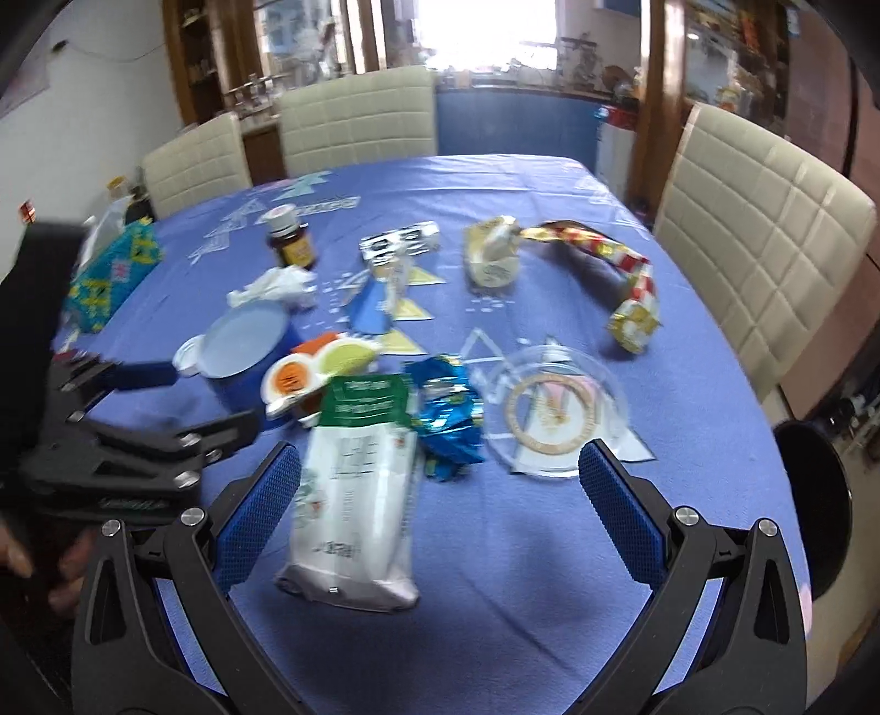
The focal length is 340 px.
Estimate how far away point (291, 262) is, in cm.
30.4
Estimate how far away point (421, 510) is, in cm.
16.3
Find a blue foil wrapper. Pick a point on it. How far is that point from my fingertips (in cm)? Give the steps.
Where the fingertips would meet: at (441, 446), depth ≈ 12.9 cm
Blue foil wrapper: at (447, 425), depth ≈ 15.9 cm
Forward = object depth − fingertip depth = 15.9 − 12.9 = 3.0 cm
Right of the fingertips ≈ 0.3 cm
Down from the fingertips ≈ -0.2 cm
Distance = √(forward² + right² + down²) = √(3.0² + 0.3² + (-0.2)²) = 3.0 cm
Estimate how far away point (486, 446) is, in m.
0.185
